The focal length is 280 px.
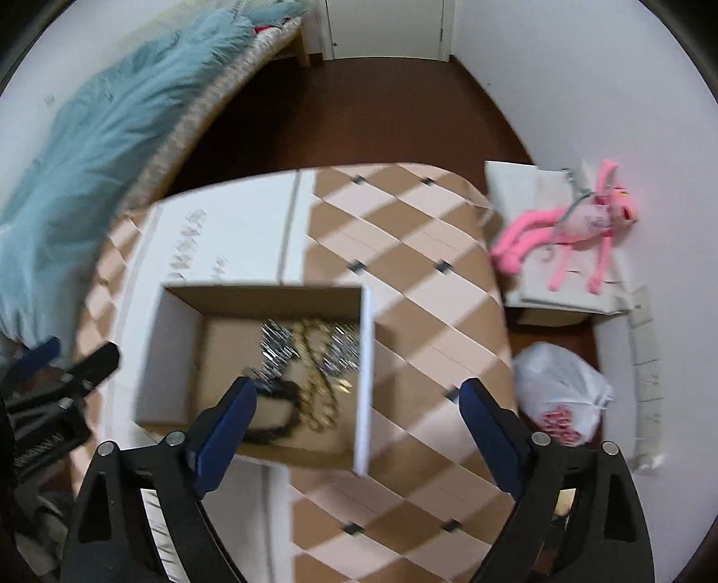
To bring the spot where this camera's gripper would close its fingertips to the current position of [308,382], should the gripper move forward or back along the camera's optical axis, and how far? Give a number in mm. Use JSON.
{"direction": "forward", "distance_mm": 92}

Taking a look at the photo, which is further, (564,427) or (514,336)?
(514,336)

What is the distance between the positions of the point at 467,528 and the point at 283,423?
0.624 feet

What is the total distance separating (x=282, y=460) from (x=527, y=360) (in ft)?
2.06

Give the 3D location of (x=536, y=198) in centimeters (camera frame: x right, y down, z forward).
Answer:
(48.1, -28.5, 58.9)

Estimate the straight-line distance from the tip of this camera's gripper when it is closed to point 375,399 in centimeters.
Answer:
10.2

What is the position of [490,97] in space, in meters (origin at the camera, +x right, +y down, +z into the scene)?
(0.710, -1.100, 1.033)

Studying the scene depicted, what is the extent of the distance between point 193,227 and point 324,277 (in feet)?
0.66

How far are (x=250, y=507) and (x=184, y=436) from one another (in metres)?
0.19

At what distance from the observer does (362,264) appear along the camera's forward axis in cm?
26.8

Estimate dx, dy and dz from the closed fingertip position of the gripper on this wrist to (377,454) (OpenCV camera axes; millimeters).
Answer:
(16, 86, 74)

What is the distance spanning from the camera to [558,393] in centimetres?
47.0

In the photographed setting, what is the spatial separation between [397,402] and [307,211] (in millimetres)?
222

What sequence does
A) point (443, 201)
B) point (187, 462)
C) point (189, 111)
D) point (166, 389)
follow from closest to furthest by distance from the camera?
point (187, 462) → point (166, 389) → point (443, 201) → point (189, 111)

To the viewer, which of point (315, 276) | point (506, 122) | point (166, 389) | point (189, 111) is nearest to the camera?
point (166, 389)

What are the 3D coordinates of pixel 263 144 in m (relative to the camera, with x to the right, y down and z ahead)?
(-0.418, -0.724, 1.045)

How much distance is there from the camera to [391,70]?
132.3 centimetres

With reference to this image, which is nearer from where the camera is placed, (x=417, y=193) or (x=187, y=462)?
(x=187, y=462)

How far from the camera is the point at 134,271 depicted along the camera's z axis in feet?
0.95

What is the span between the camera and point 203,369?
0.24 meters

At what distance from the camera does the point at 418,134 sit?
101.2 cm

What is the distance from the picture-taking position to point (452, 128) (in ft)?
3.38

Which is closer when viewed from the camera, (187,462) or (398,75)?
(187,462)

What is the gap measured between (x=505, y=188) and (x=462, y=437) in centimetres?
65.4

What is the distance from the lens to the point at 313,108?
1143 mm

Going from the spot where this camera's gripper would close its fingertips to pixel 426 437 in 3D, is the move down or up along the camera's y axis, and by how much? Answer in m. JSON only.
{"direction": "down", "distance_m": 0.073}

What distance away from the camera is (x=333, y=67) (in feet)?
4.56
